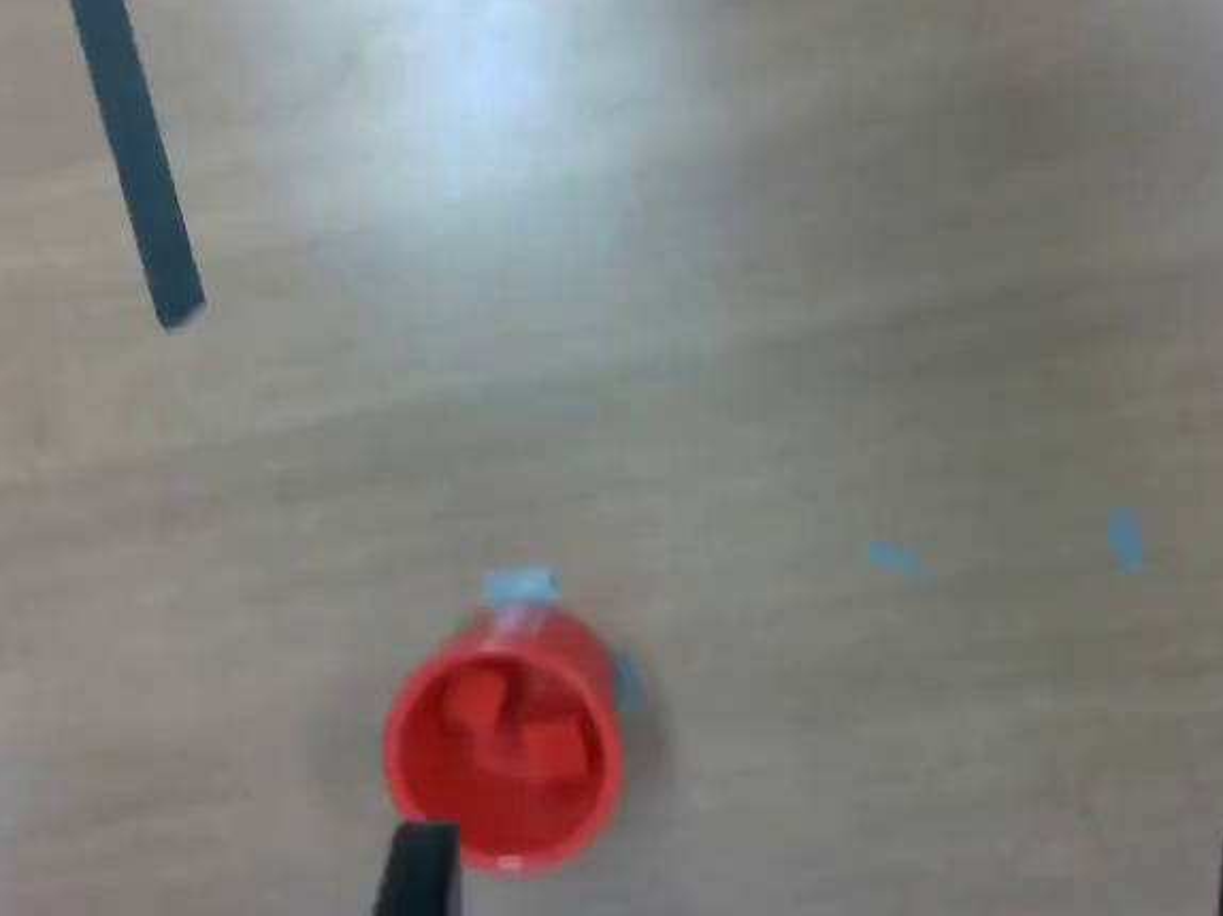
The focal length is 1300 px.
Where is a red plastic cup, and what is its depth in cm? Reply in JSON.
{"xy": [503, 750], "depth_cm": 58.3}
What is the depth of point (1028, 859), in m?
0.57
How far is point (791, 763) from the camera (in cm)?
57.5
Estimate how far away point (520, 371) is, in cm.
56.0
